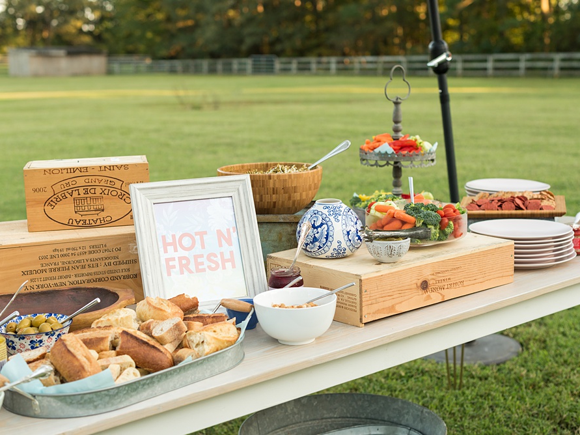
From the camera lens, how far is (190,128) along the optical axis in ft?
45.1

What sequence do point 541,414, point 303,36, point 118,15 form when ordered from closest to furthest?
point 541,414, point 303,36, point 118,15

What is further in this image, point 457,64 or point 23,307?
point 457,64

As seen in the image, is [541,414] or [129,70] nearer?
[541,414]

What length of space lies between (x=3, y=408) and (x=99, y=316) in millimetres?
347

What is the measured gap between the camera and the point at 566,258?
2089 mm

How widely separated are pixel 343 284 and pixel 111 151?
9604 millimetres

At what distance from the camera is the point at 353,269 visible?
1.68 meters

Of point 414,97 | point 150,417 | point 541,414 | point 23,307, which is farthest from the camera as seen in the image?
point 414,97

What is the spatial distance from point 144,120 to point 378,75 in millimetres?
19586

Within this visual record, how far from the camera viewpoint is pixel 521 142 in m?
11.2

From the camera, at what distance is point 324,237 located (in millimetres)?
1768

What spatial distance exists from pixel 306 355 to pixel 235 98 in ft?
66.4

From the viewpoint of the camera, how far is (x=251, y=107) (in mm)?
17783

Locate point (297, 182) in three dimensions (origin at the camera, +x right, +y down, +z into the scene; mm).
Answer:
(23, -105, 2051)

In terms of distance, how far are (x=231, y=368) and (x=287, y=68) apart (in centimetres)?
3926

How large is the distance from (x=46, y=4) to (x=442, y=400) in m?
64.1

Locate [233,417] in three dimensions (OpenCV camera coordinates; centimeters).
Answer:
(-12, 41, 143)

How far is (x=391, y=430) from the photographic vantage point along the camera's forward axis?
6.92 ft

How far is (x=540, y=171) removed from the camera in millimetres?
8717

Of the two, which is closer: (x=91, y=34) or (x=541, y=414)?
(x=541, y=414)

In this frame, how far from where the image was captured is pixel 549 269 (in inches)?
81.7

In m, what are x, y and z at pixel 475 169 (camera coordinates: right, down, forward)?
(2.40, -0.62, 8.89)
